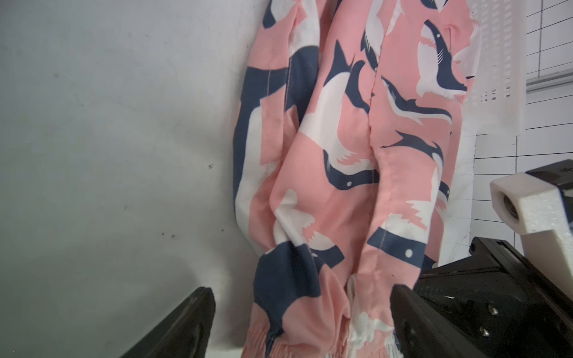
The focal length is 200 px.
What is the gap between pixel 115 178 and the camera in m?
0.08

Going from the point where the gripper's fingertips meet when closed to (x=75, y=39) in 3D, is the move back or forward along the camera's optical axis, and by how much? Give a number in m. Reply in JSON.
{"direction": "back", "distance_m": 0.022}

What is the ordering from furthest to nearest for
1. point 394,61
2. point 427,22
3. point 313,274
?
point 427,22 > point 394,61 > point 313,274

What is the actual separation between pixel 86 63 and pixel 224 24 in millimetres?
66

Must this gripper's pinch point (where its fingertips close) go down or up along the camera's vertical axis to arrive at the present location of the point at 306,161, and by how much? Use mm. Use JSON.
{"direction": "up", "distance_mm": 59}

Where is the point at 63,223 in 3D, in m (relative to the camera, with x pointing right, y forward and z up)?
(-0.083, 0.073, -0.015)

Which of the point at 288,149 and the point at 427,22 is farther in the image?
the point at 427,22

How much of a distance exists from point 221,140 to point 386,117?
132mm

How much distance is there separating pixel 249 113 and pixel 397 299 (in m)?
0.11

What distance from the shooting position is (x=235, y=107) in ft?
0.38

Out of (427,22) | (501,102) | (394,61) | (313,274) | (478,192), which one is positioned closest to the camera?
(313,274)

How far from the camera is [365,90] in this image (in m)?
0.16

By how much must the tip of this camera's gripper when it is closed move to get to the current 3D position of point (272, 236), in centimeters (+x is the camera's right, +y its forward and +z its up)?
(-1.0, 1.2, 2.1)

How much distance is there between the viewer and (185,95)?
0.322 feet

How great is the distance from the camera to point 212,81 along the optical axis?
106 millimetres

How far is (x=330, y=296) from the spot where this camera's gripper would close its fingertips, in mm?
25

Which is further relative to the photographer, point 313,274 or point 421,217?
point 421,217

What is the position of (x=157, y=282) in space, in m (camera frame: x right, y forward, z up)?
(-0.061, 0.092, -0.045)

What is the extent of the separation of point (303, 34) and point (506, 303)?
21.8 centimetres

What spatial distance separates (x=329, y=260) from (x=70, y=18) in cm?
15.3

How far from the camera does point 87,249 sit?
0.08m

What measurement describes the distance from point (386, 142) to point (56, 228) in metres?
0.18

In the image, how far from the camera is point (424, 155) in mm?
145

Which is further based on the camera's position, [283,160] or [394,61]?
[394,61]

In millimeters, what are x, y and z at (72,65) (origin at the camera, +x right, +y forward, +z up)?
(-80, 73, 39)

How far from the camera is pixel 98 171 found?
0.08 metres

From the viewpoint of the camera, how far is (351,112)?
5.77 inches
